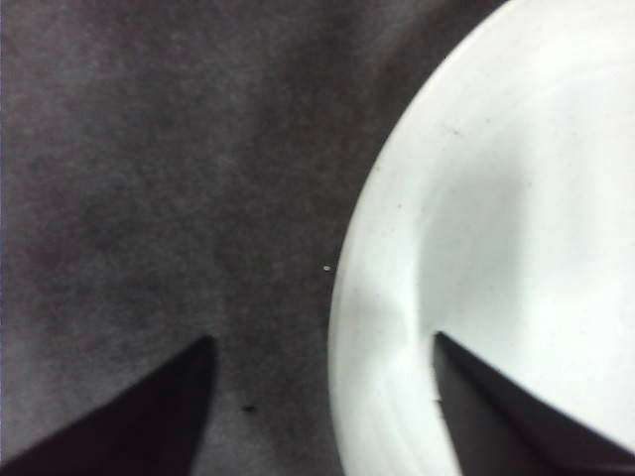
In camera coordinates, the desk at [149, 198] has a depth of one hundred twenty-five millimetres.
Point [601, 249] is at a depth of one hundred forty millimetres.
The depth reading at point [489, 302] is one hundred thirty-eight millimetres.
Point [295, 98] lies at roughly one hundred twenty-six millimetres from the camera.
